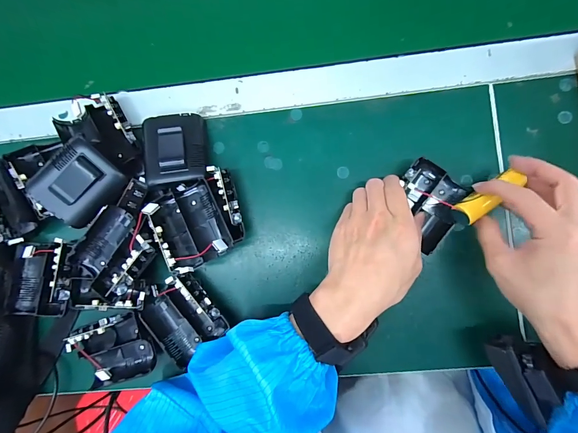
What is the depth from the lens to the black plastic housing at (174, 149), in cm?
33.7
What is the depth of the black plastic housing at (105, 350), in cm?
33.5
